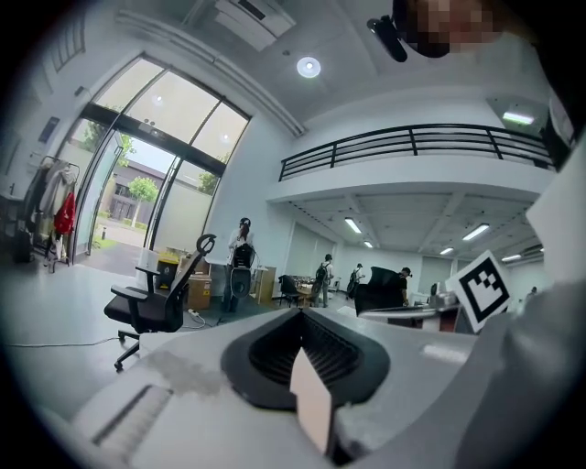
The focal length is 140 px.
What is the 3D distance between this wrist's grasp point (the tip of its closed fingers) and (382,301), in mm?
980

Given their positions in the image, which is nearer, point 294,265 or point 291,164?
point 291,164

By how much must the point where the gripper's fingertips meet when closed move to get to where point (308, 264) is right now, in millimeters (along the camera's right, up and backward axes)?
(385, -833, -4512)

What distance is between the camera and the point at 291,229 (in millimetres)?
3881

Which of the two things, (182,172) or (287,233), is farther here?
(287,233)

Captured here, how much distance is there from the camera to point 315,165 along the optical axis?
108.96 inches

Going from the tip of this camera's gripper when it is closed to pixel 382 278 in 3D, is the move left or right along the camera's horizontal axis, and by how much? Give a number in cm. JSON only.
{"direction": "right", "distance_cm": 61.1}

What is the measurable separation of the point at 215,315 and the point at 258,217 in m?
2.161

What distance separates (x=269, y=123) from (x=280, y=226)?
283.9 cm

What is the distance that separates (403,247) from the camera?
4390mm

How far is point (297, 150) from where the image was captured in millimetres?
3298

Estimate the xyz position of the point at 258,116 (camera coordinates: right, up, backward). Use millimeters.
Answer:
(-962, 3091, -2772)

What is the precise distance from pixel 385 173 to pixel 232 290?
2.734 meters

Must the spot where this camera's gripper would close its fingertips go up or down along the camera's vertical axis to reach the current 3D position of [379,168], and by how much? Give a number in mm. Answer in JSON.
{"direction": "up", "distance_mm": 1070}

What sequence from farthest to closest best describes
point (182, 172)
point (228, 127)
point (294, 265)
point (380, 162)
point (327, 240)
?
point (327, 240) > point (294, 265) > point (228, 127) > point (182, 172) > point (380, 162)

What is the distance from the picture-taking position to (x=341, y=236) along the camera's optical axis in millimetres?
5906

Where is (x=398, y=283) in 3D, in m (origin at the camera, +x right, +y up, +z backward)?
(0.776, -0.344, -0.882)

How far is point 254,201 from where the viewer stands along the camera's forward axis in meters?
2.979

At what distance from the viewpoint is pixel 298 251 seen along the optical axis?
4.218m

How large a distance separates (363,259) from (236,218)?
15.472 feet

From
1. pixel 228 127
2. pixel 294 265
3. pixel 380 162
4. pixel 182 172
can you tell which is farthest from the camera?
pixel 294 265

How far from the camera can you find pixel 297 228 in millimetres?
4126

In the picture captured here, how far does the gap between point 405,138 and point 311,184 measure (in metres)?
1.836

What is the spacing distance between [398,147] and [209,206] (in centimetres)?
364.0

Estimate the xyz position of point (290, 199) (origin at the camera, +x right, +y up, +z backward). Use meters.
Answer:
(-0.125, 0.838, -2.891)

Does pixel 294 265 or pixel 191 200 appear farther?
pixel 294 265

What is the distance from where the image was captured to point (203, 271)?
1951mm
